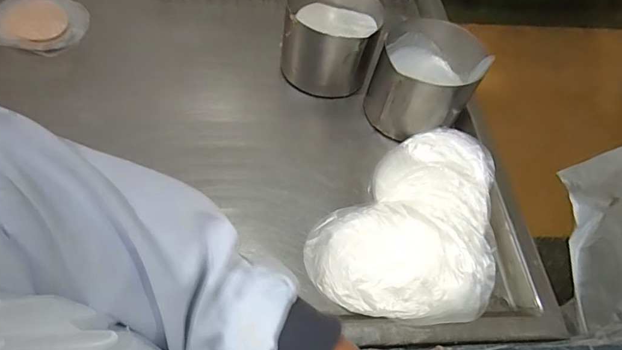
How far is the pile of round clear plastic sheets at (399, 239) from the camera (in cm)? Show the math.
Opposite edges: (420, 133), (418, 325)
Real size ≈ 24.3 cm
Size in pixels = √((420 - 418)² + (325 - 133)²) = 192 px
Focal length ≈ 390 px
Distance from the camera = focal length · real size / size in pixels = 390 · 24.3 / 192 = 49.4 cm
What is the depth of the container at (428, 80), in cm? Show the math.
Opposite edges: (454, 23), (385, 137)
Real size ≈ 19.6 cm
Size in pixels = √((454 - 385)² + (137 - 23)²) = 133 px
Distance from the camera = focal length · real size / size in pixels = 390 · 19.6 / 133 = 57.5 cm
